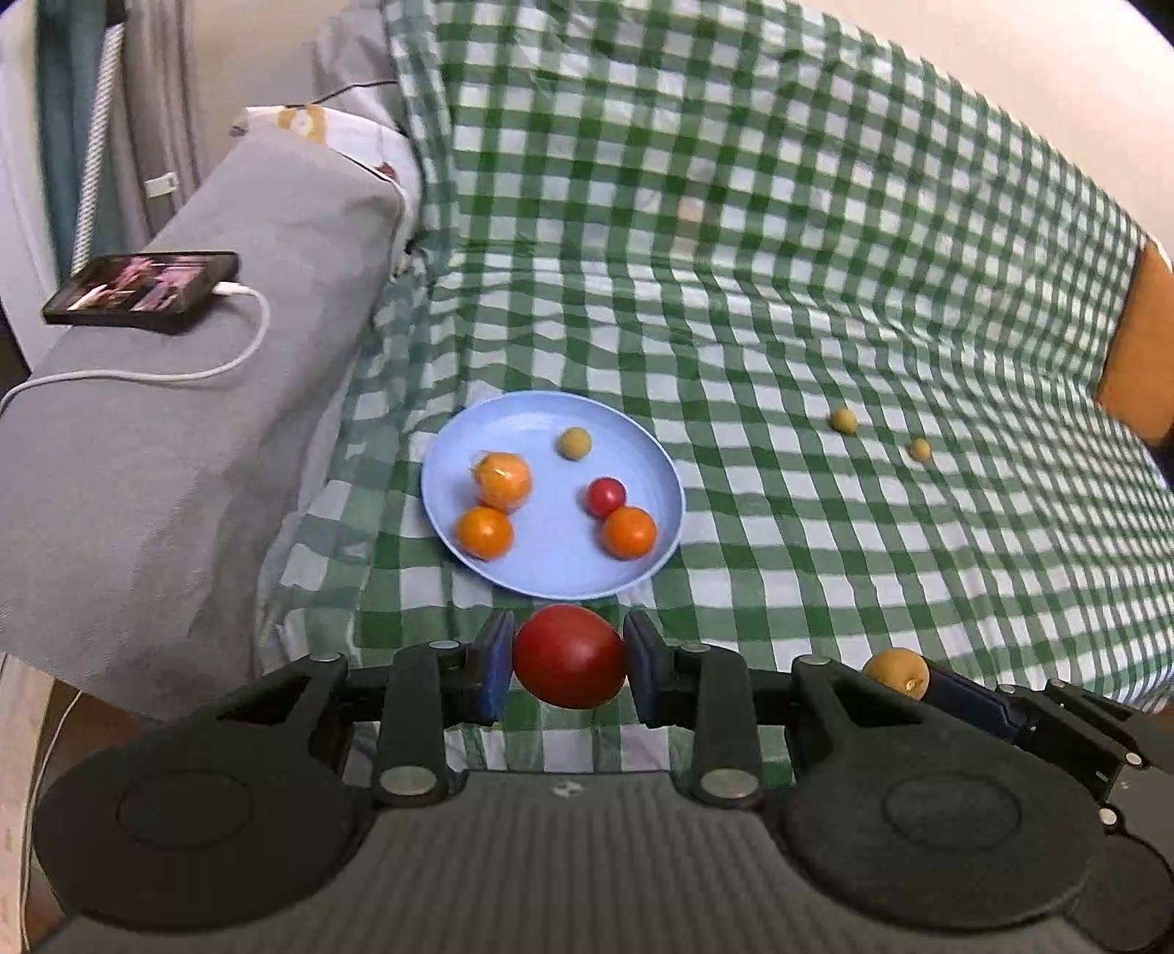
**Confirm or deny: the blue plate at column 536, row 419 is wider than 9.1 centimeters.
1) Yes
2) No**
1

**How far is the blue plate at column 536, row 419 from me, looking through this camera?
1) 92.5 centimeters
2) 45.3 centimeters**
2

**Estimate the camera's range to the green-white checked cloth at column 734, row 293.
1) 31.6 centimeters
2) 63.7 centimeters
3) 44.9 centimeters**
2

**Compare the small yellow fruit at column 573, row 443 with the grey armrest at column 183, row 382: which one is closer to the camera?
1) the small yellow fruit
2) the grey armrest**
2

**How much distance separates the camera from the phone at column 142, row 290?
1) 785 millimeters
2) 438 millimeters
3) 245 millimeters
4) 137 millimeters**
3

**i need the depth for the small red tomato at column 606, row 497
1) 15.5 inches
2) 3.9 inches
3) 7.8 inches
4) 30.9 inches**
1

